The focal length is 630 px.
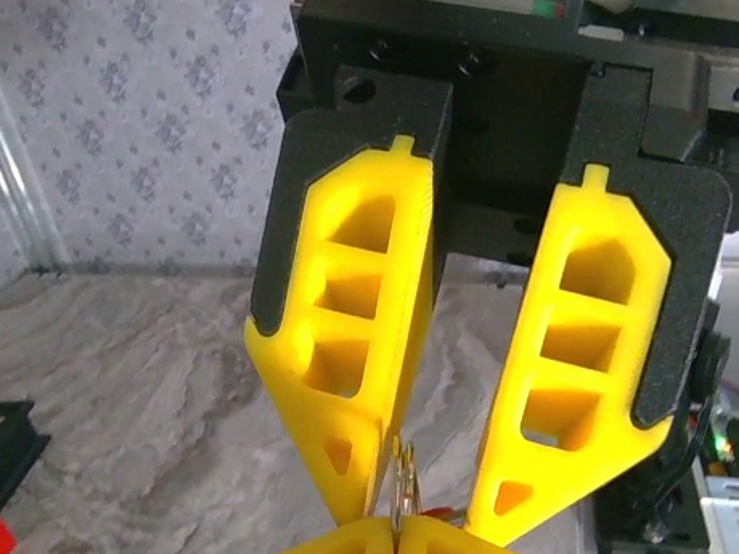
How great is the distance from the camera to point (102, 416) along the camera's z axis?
0.57m

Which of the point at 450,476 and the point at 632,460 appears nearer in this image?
the point at 632,460

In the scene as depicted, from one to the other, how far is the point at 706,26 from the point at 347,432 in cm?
9.3

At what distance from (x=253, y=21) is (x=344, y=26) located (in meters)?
0.65

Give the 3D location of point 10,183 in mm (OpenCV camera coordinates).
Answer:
(-485, -125, 866)

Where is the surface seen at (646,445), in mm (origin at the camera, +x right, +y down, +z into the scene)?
(42, 26, 94)

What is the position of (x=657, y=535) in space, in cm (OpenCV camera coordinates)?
(18.5, 16.6, 38.7)

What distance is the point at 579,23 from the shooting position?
0.11 meters

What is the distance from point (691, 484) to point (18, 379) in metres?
0.63

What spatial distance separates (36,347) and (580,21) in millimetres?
718

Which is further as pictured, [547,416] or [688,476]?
[688,476]

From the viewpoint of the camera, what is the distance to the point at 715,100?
0.378 feet

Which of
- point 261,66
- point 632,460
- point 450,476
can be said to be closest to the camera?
point 632,460

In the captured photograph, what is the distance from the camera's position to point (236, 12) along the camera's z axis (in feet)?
2.34

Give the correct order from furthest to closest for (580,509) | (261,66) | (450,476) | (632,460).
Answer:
(261,66) → (450,476) → (580,509) → (632,460)

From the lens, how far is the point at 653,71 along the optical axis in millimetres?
104

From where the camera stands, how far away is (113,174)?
851 millimetres

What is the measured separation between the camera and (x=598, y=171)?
10.1 cm

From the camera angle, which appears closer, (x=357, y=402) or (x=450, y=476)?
(x=357, y=402)

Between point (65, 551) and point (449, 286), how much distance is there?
452 mm

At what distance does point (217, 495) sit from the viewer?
477mm

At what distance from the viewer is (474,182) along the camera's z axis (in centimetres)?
13.9

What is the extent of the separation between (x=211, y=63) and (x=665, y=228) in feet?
2.39
